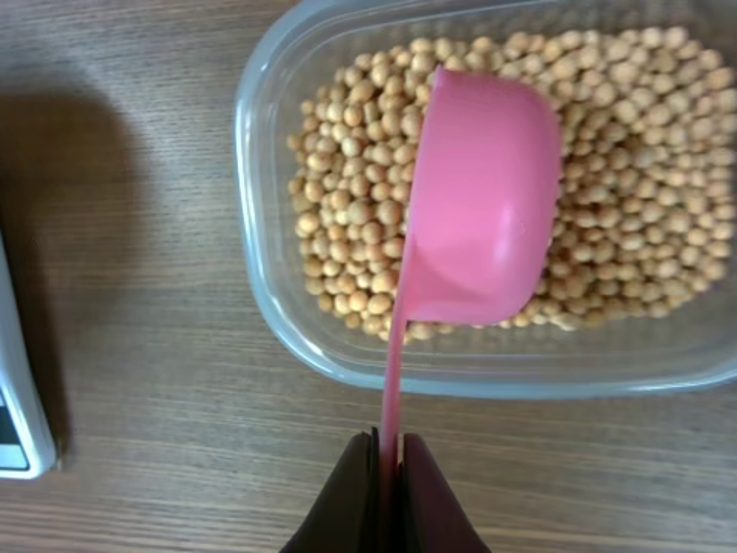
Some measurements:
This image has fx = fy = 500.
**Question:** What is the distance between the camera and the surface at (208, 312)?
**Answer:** 244 mm or so.

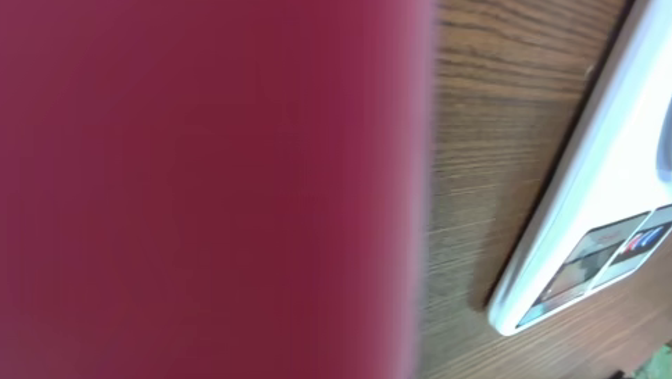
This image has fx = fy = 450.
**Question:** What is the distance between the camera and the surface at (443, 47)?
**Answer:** 105 mm or so.

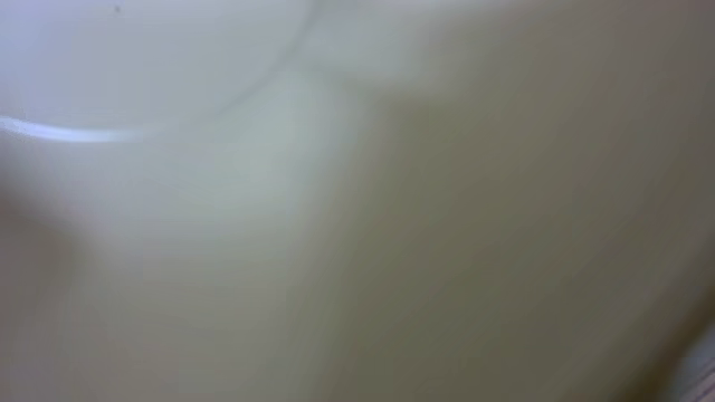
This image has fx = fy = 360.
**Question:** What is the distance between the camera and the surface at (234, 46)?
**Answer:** 83 mm or so.

